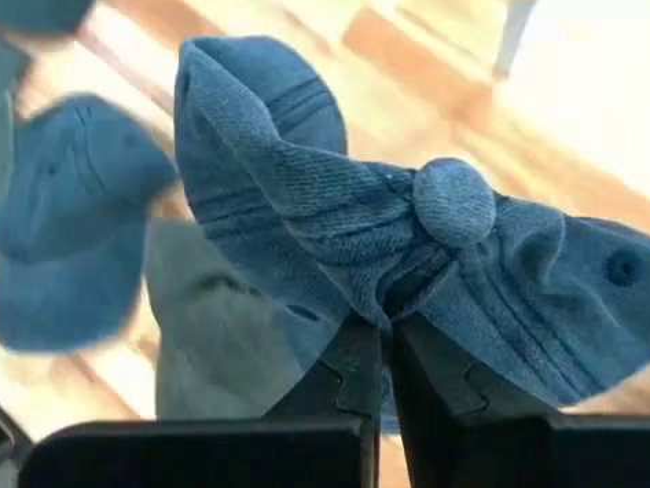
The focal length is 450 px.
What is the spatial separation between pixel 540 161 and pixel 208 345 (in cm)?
28.2

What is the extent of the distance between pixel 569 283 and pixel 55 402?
0.453 m

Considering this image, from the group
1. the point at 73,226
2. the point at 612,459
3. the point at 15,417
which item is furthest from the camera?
the point at 15,417

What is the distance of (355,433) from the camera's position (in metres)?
0.034

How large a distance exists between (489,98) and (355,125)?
105 millimetres

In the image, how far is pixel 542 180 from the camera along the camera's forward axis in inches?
12.58

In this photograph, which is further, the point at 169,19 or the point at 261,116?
the point at 169,19

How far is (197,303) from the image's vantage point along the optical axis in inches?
13.34

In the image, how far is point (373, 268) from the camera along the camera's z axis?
0.334ft

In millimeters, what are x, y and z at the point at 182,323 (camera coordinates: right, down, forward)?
(-109, 61, 347)

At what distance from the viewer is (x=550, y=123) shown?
0.320 meters

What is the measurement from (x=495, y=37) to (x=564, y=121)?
0.271 ft

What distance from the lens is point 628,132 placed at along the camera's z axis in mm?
307

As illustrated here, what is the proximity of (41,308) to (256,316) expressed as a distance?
0.193m

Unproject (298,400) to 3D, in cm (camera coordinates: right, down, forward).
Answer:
(-0.4, 2.2, 6.2)

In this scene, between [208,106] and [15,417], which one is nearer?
[208,106]

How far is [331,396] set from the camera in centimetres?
6.2

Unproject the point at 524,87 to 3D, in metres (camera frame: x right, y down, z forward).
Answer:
(0.150, -0.118, 0.325)

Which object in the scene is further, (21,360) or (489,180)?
(21,360)

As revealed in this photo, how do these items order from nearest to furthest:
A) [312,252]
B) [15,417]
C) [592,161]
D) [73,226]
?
[312,252] → [592,161] → [73,226] → [15,417]

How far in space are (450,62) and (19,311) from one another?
0.406 m

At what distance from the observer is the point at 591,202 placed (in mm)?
311

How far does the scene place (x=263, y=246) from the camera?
0.384 ft
